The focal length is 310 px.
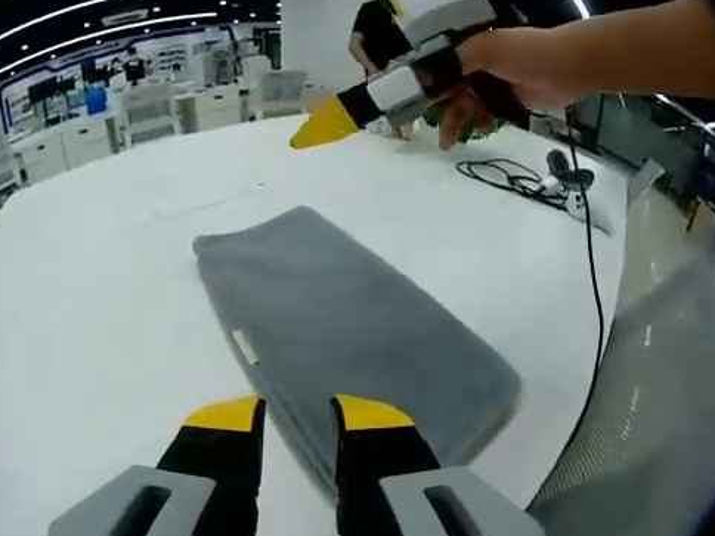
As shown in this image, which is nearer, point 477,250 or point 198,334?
point 198,334

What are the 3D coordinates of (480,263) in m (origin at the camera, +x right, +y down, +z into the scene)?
(0.170, -0.005, 0.408)

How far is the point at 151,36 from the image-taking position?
3558 millimetres

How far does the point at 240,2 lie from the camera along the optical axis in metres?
3.900

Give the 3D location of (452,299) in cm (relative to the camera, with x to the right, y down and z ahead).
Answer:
(11.0, 3.6, 34.8)

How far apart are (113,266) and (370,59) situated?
1.584m

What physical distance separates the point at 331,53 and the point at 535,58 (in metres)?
3.561

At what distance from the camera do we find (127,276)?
0.316m

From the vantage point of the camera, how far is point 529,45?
6.03 inches

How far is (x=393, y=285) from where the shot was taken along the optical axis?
35.7 cm

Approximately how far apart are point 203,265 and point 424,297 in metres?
0.266

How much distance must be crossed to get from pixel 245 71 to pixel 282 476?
3.567 meters

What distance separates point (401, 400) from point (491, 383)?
0.291ft

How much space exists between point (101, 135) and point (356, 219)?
253.3cm

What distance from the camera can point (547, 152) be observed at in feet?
3.730

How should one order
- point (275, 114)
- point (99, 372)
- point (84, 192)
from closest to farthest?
point (99, 372) < point (84, 192) < point (275, 114)

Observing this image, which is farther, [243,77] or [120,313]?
[243,77]

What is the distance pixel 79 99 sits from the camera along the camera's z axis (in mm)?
2849

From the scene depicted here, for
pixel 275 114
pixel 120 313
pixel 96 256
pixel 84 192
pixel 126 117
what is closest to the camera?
pixel 120 313

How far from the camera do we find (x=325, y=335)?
28.9cm

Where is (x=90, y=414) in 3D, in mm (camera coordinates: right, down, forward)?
(-220, 131, 172)

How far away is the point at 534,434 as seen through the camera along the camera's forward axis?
213 millimetres

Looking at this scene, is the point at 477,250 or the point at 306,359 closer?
the point at 306,359
